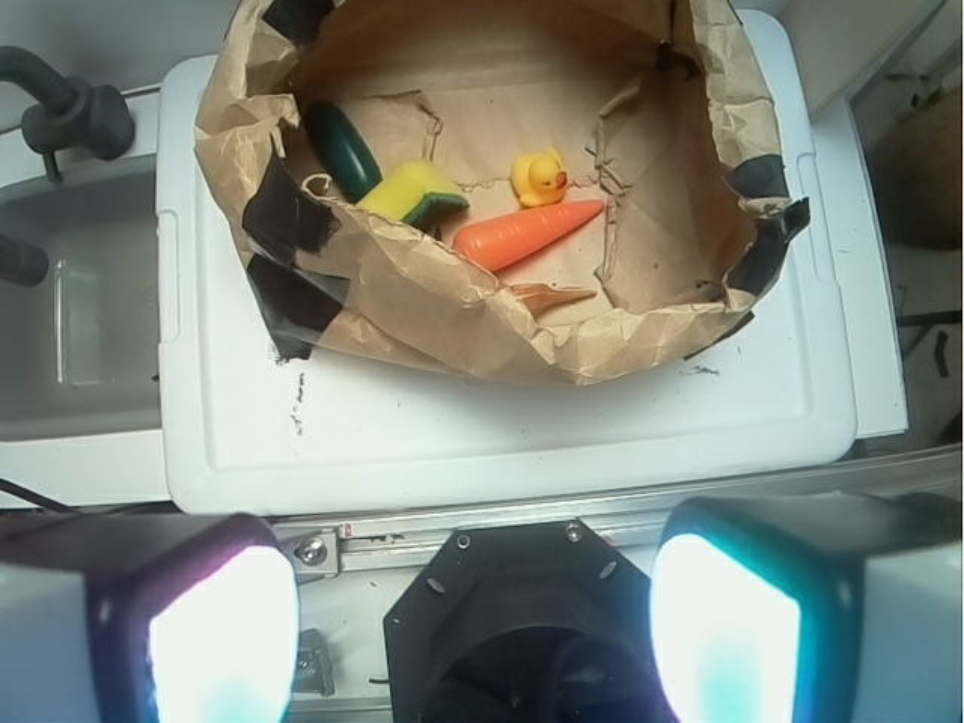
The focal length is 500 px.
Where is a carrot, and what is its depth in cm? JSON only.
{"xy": [497, 241], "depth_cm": 27.8}
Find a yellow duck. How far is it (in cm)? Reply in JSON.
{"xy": [539, 179], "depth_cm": 27.7}
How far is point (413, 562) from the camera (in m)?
0.284
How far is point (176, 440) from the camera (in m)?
0.294
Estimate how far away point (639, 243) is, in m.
0.293
